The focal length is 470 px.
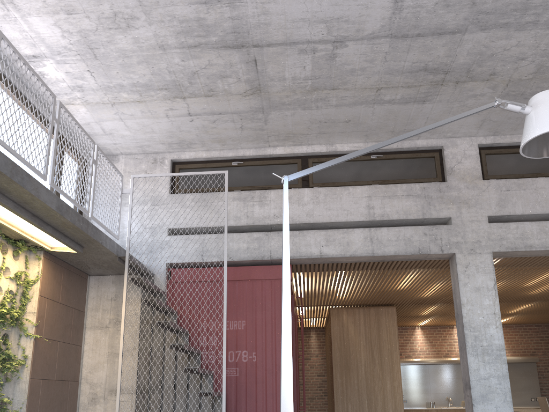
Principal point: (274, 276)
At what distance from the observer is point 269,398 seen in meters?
6.69

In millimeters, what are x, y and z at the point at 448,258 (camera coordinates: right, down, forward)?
(2644, -282, 7146)

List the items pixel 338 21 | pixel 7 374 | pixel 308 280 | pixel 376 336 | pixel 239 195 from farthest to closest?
1. pixel 376 336
2. pixel 308 280
3. pixel 239 195
4. pixel 7 374
5. pixel 338 21

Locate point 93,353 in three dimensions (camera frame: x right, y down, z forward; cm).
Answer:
(-267, 113, 692)

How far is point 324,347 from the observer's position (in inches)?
570

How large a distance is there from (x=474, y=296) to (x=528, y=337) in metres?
8.97

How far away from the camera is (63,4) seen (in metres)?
4.74

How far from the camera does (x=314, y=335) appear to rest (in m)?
14.6

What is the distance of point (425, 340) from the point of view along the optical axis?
14323 mm

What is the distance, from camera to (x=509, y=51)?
5.50 metres

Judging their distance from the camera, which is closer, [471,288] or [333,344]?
[471,288]

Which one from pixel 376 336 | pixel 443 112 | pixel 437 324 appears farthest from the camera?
pixel 437 324

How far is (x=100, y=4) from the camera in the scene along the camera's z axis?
4752mm

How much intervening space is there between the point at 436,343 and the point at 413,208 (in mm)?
8288

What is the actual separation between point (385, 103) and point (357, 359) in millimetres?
5820

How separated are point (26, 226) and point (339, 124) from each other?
4411 mm

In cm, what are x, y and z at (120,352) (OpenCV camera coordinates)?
(-193, 94, 588)

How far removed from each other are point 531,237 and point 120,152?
645 centimetres

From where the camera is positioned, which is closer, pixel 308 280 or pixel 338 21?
pixel 338 21

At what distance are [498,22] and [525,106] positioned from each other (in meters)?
2.23

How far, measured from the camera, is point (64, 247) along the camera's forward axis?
5.81 metres

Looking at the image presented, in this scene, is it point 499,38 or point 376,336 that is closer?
point 499,38

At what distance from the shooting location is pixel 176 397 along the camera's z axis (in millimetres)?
6683
